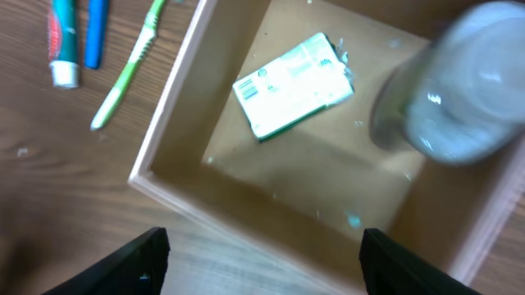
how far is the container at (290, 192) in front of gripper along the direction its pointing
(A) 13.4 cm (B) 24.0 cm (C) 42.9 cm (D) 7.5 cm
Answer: (A) 13.4 cm
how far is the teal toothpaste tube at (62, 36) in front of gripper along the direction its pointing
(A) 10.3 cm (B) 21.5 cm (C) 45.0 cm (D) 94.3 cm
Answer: (B) 21.5 cm
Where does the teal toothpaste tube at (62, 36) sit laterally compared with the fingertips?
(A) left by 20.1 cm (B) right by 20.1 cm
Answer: (A) left by 20.1 cm
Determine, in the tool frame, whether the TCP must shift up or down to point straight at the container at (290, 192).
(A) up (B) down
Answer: (B) down
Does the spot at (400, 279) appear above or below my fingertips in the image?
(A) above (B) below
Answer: (B) below
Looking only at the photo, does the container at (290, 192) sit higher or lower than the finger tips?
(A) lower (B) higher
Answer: (B) higher
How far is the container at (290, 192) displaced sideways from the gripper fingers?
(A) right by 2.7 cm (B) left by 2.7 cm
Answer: (A) right by 2.7 cm
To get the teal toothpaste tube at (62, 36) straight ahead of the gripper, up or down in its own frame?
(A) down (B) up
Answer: (B) up
